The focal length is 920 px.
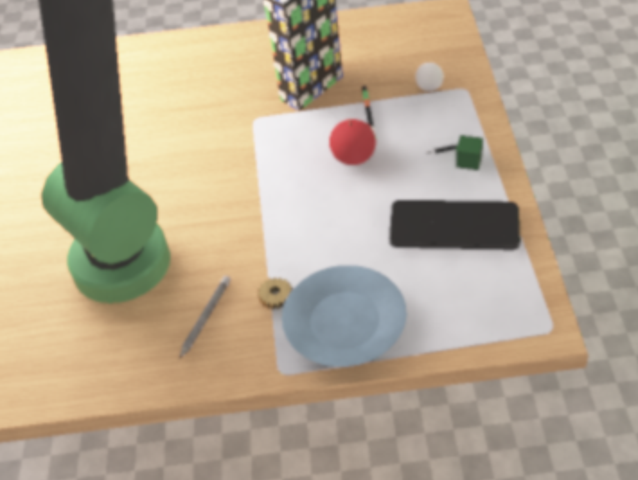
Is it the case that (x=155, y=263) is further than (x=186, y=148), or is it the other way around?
(x=186, y=148)

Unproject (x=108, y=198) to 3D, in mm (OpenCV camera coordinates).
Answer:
(-229, -45, 1014)

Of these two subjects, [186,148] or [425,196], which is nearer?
[425,196]

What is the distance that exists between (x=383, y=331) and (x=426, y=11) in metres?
0.627

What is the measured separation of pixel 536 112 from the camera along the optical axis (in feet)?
7.214

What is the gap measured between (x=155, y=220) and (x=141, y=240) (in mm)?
28

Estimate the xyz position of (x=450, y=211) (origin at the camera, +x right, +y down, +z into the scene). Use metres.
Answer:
(0.164, -0.036, 1.146)

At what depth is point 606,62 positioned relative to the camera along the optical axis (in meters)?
2.298

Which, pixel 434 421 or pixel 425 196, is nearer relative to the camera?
pixel 425 196

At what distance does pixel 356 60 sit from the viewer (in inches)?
54.28

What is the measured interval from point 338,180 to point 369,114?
0.417 feet

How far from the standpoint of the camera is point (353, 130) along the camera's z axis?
3.898ft

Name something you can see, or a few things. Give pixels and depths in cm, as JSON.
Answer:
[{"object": "pen", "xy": [205, 315], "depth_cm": 107.7}, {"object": "plate", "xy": [344, 315], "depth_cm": 106.2}, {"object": "phone", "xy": [455, 225], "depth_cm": 112.9}, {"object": "gear", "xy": [270, 288], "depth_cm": 109.0}]

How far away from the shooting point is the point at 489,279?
1080 mm

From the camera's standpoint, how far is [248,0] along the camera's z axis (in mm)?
2620

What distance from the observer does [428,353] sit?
102.4 centimetres

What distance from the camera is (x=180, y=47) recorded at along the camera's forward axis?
1440 millimetres

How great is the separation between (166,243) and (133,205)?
0.336 ft
